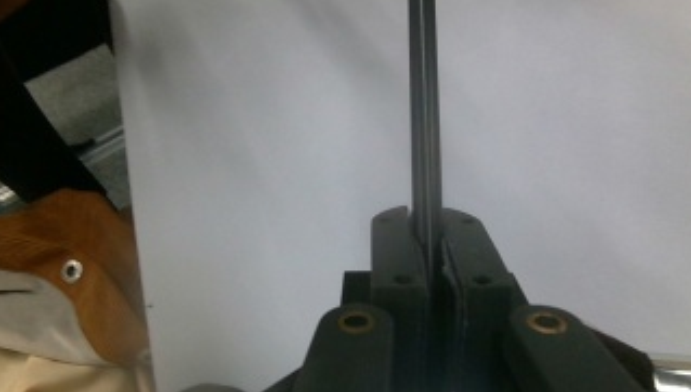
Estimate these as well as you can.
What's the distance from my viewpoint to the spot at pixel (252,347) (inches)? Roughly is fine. The depth of the spot at pixel (252,347) is 7 in.
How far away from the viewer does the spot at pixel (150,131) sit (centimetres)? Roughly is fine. Relative to the camera, the spot at pixel (150,131) sits at a depth of 26 cm.
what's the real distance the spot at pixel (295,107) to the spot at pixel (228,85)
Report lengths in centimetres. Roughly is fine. From the spot at pixel (295,107) to the spot at pixel (228,85) it is 5 cm.
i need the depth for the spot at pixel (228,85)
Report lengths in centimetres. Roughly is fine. Seen from the camera, the spot at pixel (228,85) lies at a depth of 27 cm.
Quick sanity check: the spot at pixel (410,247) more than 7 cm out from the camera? yep
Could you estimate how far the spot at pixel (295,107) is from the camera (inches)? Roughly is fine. The estimated depth of the spot at pixel (295,107) from the camera is 9 in.
